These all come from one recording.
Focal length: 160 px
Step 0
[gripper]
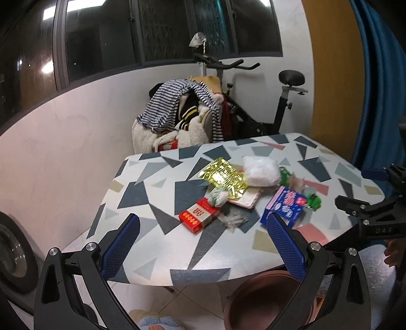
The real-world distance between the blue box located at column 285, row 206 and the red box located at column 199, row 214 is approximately 20 centimetres.
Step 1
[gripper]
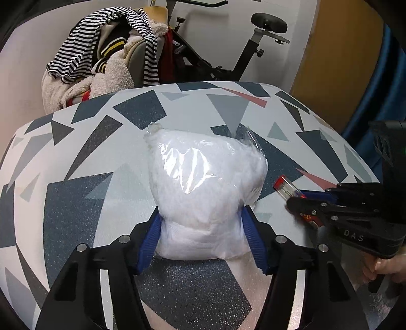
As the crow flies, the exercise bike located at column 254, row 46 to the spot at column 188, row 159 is 88 centimetres.
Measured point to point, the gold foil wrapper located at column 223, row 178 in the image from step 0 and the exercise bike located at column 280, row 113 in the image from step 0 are 91 centimetres apart.
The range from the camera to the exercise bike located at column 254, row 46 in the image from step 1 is 62 centimetres.
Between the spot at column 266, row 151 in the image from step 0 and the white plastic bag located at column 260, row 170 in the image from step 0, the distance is 26 centimetres.
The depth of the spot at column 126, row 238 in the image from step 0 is 9 centimetres.
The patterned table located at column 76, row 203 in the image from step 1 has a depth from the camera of 14 centimetres.
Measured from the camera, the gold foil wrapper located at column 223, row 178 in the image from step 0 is 43 centimetres away.
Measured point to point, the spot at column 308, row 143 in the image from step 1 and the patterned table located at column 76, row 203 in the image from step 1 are 40 centimetres apart.
